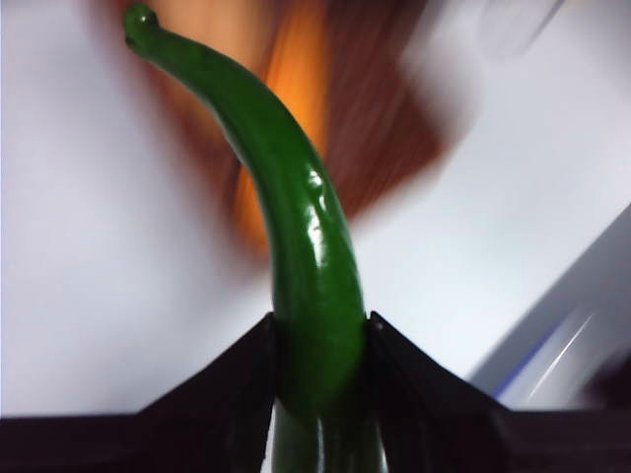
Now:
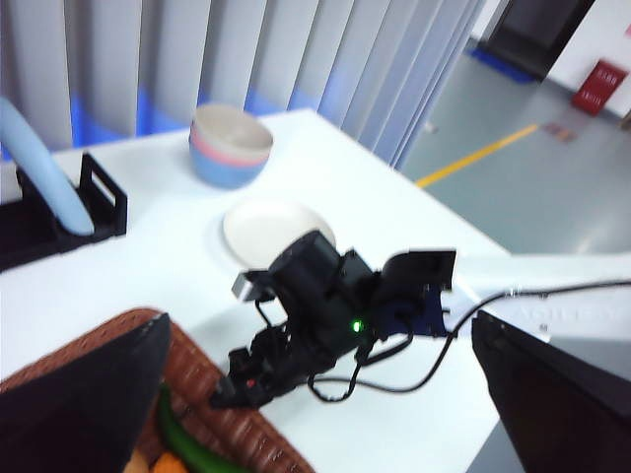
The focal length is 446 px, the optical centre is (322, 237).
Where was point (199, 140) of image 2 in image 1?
out of view
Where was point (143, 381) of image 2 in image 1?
on the gripper
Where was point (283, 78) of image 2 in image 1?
out of view
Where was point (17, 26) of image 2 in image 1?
out of view
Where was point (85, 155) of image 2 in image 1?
out of view
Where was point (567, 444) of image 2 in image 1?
on the gripper
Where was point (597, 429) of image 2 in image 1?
on the gripper
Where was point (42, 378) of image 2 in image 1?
on the gripper
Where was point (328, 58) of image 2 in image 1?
out of view
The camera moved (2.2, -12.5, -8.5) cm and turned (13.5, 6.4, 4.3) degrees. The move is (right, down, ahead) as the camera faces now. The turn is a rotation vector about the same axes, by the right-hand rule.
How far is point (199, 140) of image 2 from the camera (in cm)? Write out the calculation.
In image 1: out of view, so can't triangulate
Depth ≈ 75.7 cm
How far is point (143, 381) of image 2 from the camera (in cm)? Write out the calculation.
In image 1: it moves with the camera, so can't triangulate
Depth ≈ 11.1 cm
